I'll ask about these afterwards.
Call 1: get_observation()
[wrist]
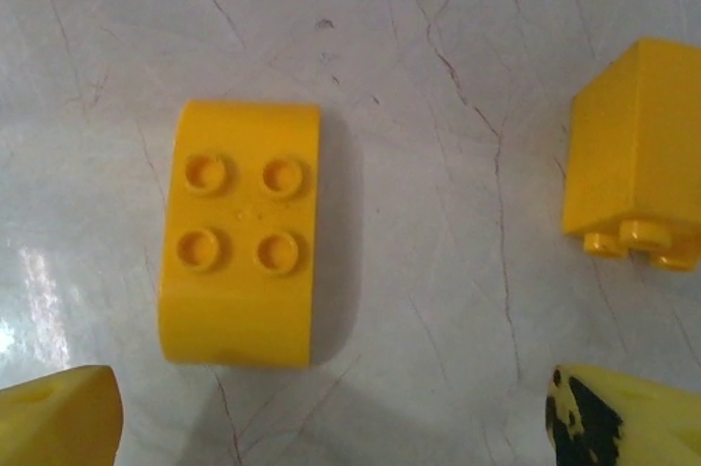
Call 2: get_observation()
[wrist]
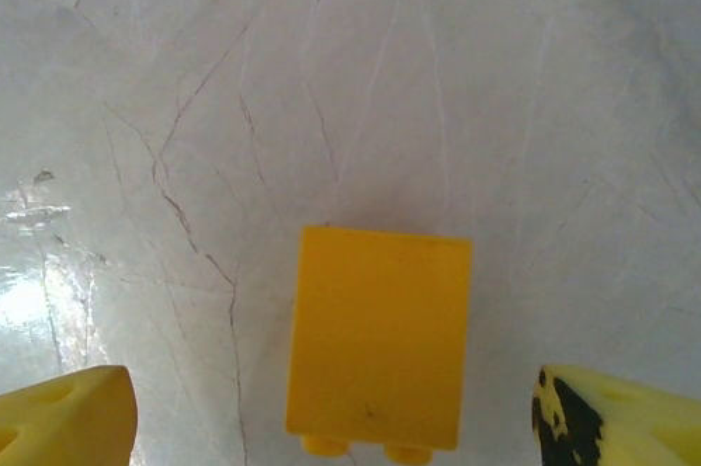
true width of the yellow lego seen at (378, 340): 0.03 m.
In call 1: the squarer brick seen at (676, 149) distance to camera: 0.11 m.
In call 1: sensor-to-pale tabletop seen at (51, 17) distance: 0.15 m.
